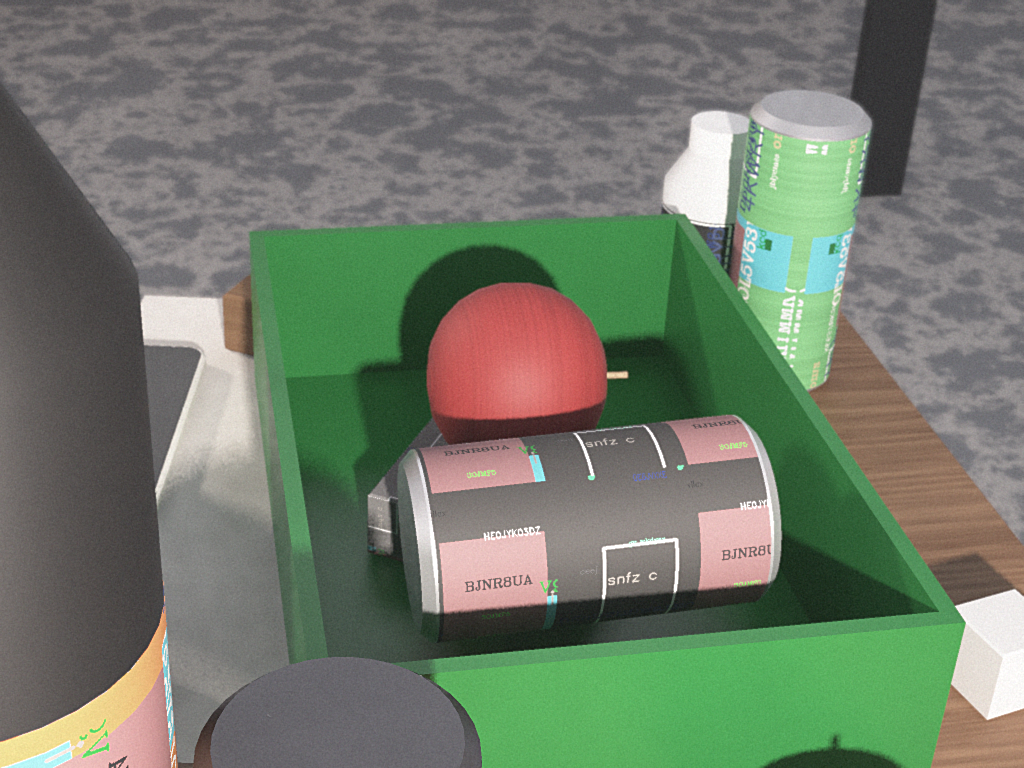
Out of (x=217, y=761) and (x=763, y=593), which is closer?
(x=217, y=761)

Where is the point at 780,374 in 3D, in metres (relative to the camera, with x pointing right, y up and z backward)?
(0.103, 0.004, -0.617)

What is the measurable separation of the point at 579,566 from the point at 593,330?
117mm

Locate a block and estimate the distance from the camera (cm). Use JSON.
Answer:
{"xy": [992, 654], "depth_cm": 55.4}

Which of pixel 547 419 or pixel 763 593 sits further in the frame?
pixel 547 419

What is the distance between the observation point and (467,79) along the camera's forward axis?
3.396 metres

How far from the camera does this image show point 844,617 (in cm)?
56.9

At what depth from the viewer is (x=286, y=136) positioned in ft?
10.094

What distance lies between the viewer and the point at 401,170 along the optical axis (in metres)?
2.961

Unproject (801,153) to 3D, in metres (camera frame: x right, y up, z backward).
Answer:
(0.124, 0.099, -0.685)

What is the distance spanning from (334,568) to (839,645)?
0.213m

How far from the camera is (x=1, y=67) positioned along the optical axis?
3.326 m

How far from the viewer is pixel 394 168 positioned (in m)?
2.968

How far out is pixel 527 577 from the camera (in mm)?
519

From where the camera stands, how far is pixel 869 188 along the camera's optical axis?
9.663ft

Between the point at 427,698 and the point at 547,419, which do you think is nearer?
the point at 427,698

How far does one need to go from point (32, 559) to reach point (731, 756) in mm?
268

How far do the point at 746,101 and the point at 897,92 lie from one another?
0.547 metres
